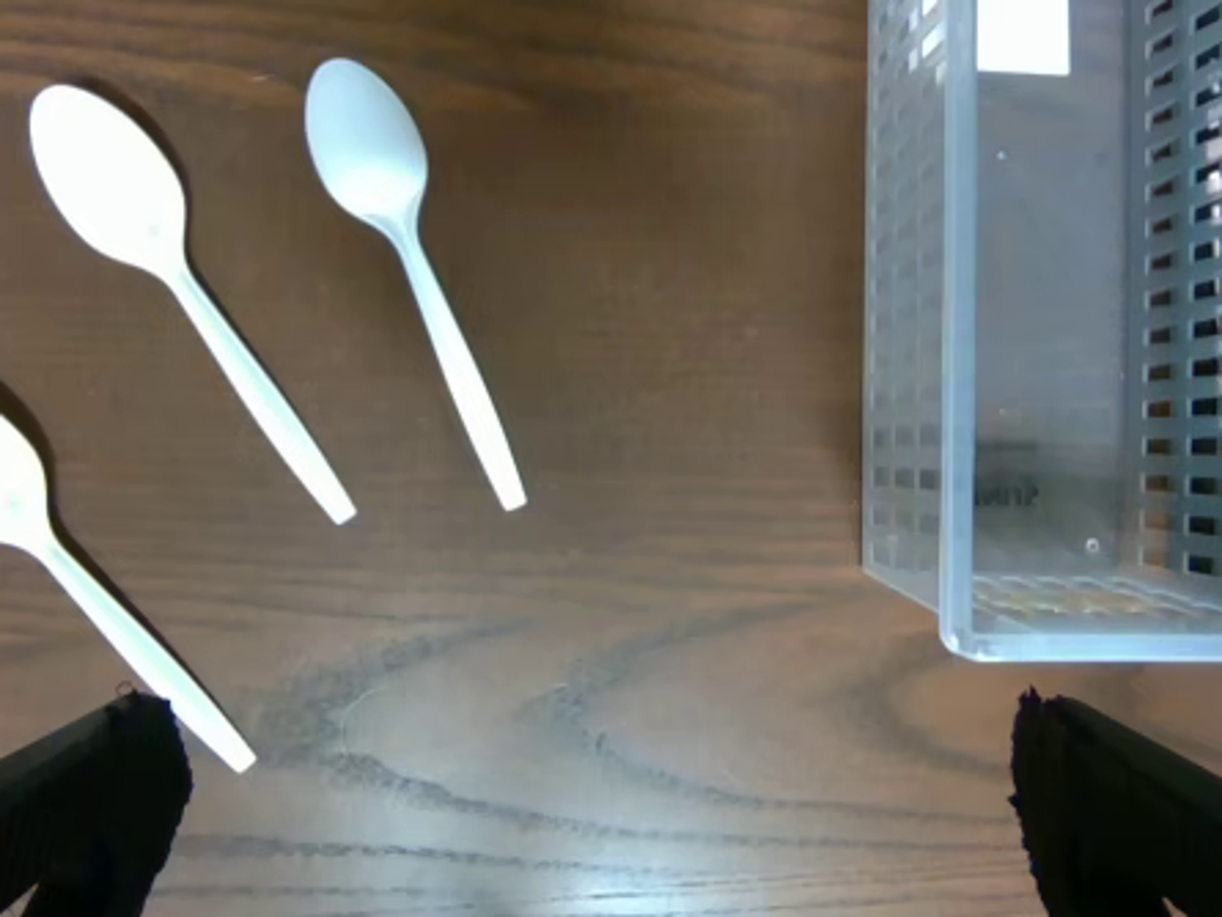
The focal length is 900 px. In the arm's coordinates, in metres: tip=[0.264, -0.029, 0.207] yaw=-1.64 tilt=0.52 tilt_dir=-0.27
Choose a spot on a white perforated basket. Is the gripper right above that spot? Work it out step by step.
White perforated basket: at (1127, 303)
Spot straight below the gripper: (512, 558)
Gap right in the picture ~ 0.230 m
Gap up in the picture ~ 0.096 m
Picture right, in the arm's axes = (cos(yaw), sin(yaw)) = (cos(-1.64), sin(-1.64)) = (-0.069, -0.998)
Picture up, in the arm's axes = (-sin(yaw), cos(yaw)) = (0.998, -0.069)
Move = gap right * picture right + gap up * picture up = 0.230 * (-0.069, -0.998) + 0.096 * (0.998, -0.069) = (0.080, -0.236) m
Target = tip + move = (0.264, -0.029) + (0.080, -0.236) = (0.344, -0.265) m
Distance to move = sqrt(0.080**2 + (-0.236)**2) = 0.249 m
Lined up (within 0.02 m)? 0.249 >= 0.02, so no
